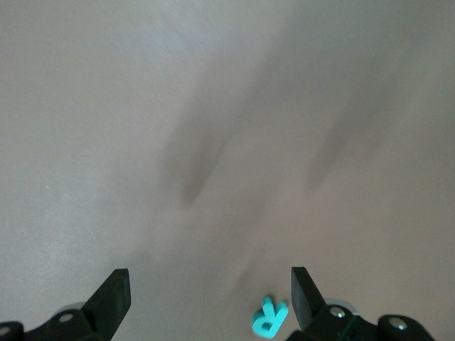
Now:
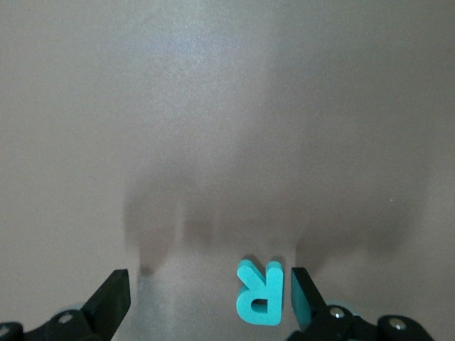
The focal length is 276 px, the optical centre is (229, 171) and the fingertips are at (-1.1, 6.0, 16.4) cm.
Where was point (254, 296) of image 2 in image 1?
[266, 321]
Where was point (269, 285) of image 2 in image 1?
[277, 317]
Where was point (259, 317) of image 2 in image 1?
[265, 333]
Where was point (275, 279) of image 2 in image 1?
[282, 315]
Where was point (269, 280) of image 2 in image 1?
[278, 315]
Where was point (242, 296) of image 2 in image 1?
[258, 319]
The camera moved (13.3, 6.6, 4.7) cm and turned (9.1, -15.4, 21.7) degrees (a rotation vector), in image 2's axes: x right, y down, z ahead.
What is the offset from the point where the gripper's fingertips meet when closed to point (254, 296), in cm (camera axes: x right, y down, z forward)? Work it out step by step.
In image 1: (266, 321)
Lens distortion: small
With the camera's turn undone = (266, 321) rotated by (-9.1, 15.4, -21.7) degrees = (431, 358)
Disparity in x = 431 - 254 = 177 px
Pixels from centre = 431 - 229 = 202 px
Depth = (focal length × move right - pixels from centre × move ahead) / disparity = (276 × 13.3 - 202 × 4.7) / 177 = (3670.8 - 949.4) / 177 = 2721.4 / 177 = 15.4 cm
Right of the camera = (x - centre x) × depth / focal length = (254 - 229) × 15.4 / 276 = 1.4 cm
Down from the camera = (y - centre y) × depth / focal length = (296 - 171) × 15.4 / 276 = 7.0 cm
From the fingertips = (right, down, depth) - fingertips = (1.4, 7.0, 15.4) - (-1.1, 6.0, 16.4) = (2.5, 1.0, -1.0) cm
Between the fingers? maybe
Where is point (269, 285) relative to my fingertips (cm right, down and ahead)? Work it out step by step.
In image 1: (277, 317)
Lens distortion: small
With the camera's turn undone = (277, 317) rotated by (-9.1, 15.4, -21.7) degrees = (443, 350)
Disparity in x = 443 - 269 = 174 px
Pixels from centre = 443 - 229 = 214 px
Depth = (focal length × move right - pixels from centre × move ahead) / disparity = (276 × 13.3 - 214 × 4.7) / 174 = (3670.8 - 1005.8) / 174 = 2665 / 174 = 15.3 cm
Right of the camera = (x - centre x) × depth / focal length = (269 - 229) × 15.3 / 276 = 2.2 cm
Down from the camera = (y - centre y) × depth / focal length = (285 - 171) × 15.3 / 276 = 6.3 cm
From the fingertips = (right, down, depth) - fingertips = (2.2, 6.3, 15.3) - (-1.1, 6.0, 16.4) = (3.3, 0.3, -1.1) cm
Between the fingers? maybe
